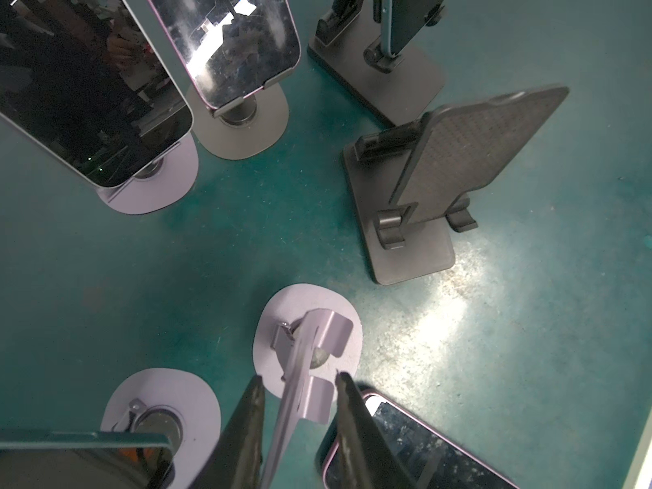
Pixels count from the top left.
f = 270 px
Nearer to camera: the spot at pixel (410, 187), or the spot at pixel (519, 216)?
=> the spot at pixel (410, 187)
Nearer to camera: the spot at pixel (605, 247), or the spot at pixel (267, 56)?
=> the spot at pixel (267, 56)
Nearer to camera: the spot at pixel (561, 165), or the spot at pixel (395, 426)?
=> the spot at pixel (395, 426)
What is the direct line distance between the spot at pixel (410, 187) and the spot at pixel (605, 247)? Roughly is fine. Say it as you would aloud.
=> twenty-three centimetres
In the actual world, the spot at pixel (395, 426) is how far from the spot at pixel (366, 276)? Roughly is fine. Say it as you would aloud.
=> eleven centimetres
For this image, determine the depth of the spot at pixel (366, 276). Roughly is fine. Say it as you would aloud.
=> twenty-three centimetres
